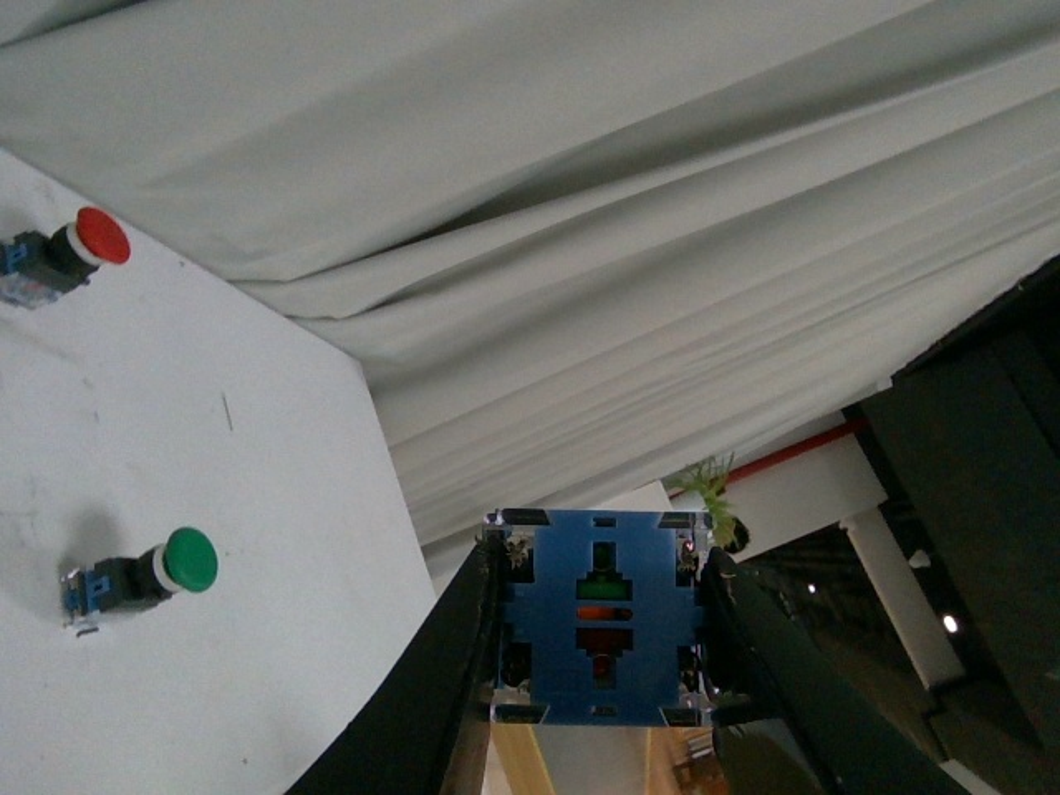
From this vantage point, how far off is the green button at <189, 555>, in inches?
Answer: Around 14.6 inches.
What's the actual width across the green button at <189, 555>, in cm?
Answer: It's about 3.4 centimeters across.
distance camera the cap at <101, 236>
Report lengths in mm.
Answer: It's about 414 millimeters away.
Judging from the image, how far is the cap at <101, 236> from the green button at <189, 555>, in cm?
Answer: Close to 21.2 centimeters.
